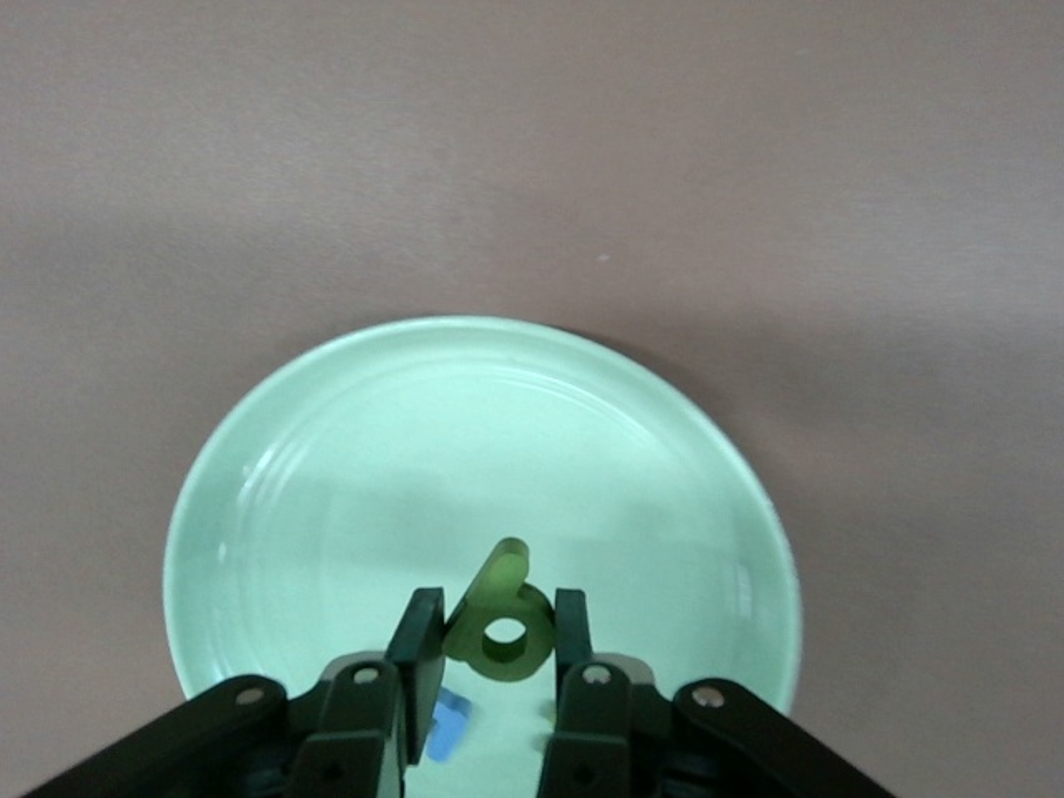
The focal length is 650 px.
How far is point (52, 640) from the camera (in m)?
0.249
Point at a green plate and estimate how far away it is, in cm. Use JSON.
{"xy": [333, 449], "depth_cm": 21.3}
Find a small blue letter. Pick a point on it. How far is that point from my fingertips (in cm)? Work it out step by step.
Where the fingertips would meet: at (496, 649), depth ≈ 16.4 cm
Small blue letter: at (446, 724), depth ≈ 22.5 cm
Forward = object depth - fingertip depth = 22.5 - 16.4 = 6.1 cm
Right of the fingertips ≈ -2.2 cm
Down from the fingertips ≈ 4.9 cm
Total distance = √(forward² + right² + down²) = √(6.1² + (-2.2)² + 4.9²) = 8.1 cm
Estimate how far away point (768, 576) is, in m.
0.192
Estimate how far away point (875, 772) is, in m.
0.228
